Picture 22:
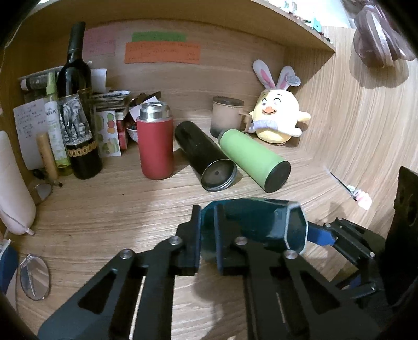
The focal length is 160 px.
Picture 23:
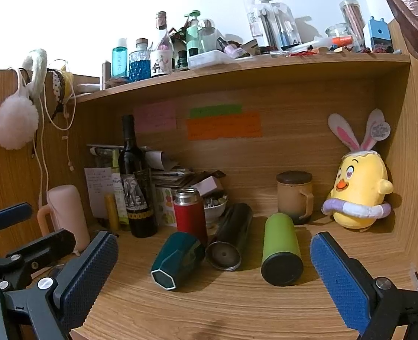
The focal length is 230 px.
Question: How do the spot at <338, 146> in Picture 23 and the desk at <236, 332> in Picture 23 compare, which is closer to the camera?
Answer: The desk at <236, 332> in Picture 23.

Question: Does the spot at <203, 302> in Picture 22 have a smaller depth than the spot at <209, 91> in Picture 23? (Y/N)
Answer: Y.

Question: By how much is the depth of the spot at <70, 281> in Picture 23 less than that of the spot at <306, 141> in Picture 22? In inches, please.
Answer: 14.7 in.

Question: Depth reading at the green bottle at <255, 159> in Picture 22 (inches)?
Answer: 10.6 in.

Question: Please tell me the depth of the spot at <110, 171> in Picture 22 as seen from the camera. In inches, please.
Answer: 10.6 in.

